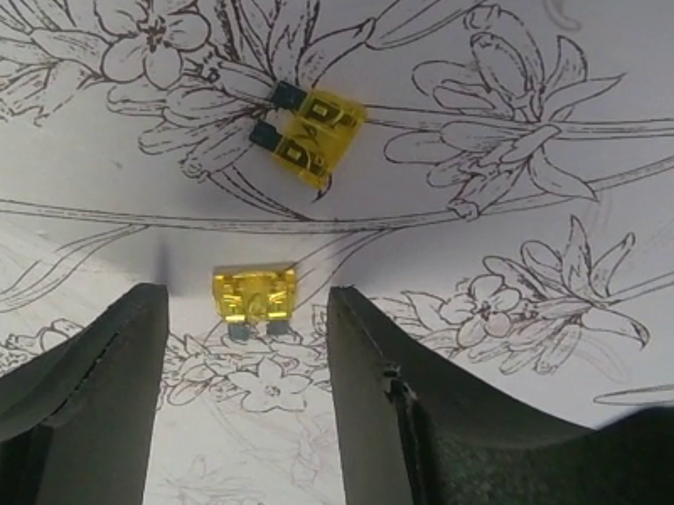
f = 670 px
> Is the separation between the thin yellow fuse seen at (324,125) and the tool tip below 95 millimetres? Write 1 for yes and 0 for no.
1
